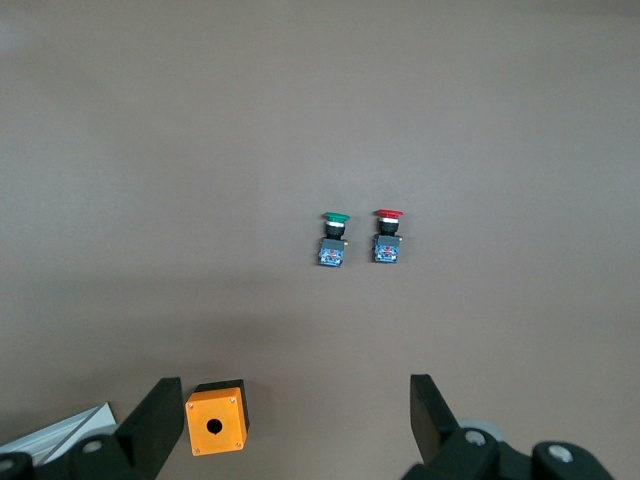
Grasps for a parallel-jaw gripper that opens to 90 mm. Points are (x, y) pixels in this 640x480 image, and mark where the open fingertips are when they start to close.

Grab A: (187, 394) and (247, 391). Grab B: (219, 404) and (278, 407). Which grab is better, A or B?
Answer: A

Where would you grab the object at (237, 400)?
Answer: [[190, 419], [250, 411]]

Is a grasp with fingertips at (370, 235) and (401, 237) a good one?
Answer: Yes

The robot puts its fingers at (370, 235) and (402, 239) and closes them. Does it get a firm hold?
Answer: Yes

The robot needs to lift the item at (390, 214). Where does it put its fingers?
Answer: [[368, 233], [404, 238]]

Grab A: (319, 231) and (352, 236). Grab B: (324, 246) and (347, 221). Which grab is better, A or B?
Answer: A

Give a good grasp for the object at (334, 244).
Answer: [[316, 235], [353, 243]]

